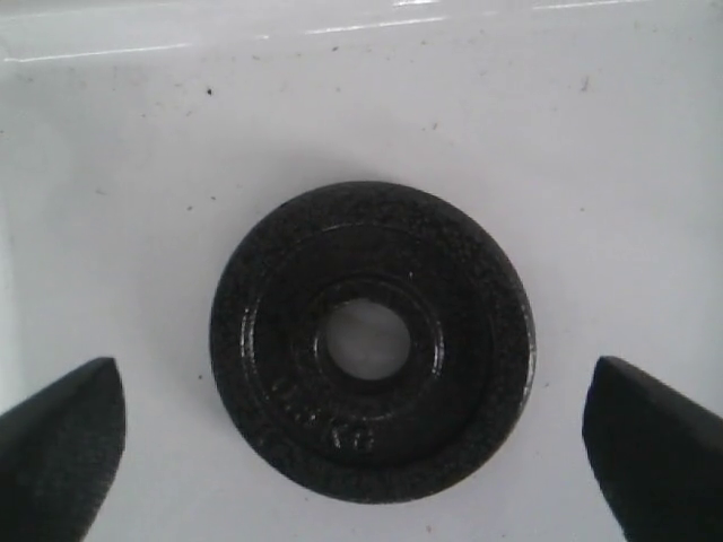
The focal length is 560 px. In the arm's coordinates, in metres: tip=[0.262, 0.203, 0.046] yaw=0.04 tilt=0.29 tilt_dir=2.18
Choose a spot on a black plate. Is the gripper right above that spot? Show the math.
Black plate: pixel (372, 340)
Where the gripper would land: (381, 333)
Offset right in the image ≈ -0.003 m
Offset up in the image ≈ -0.002 m
Image right, in the arm's axes = (cos(yaw), sin(yaw)) = (cos(0.04), sin(0.04)) = (0.999, 0.040)
Image up, in the arm's axes = (-sin(yaw), cos(yaw)) = (-0.040, 0.999)
Move = offset right × image right + offset up × image up = -0.003 × (0.999, 0.040) + (-0.002) × (-0.040, 0.999) = (-0.003, -0.002) m
Goal = tip + move = (0.262, 0.203) + (-0.003, -0.002) = (0.259, 0.201) m
Length of the move = √((-0.003)² + (-0.002)²) = 0.004 m
Lined up (within 0.02 m)? 0.004 < 0.02, so yes
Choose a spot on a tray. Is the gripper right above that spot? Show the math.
Tray: pixel (565, 113)
Where the gripper would land: (381, 333)
Offset right in the image ≈ 0.051 m
Offset up in the image ≈ 0.066 m
Image right, in the arm's axes = (cos(yaw), sin(yaw)) = (cos(0.04), sin(0.04)) = (0.999, 0.040)
Image up, in the arm's axes = (-sin(yaw), cos(yaw)) = (-0.040, 0.999)
Move = offset right × image right + offset up × image up = 0.051 × (0.999, 0.040) + 0.066 × (-0.040, 0.999) = (0.048, 0.068) m
Goal = tip + move = (0.262, 0.203) + (0.048, 0.068) = (0.310, 0.271) m
Length of the move = √(0.048² + 0.068²) = 0.083 m
Lined up (within 0.02 m)? 0.083 ≥ 0.02, so no
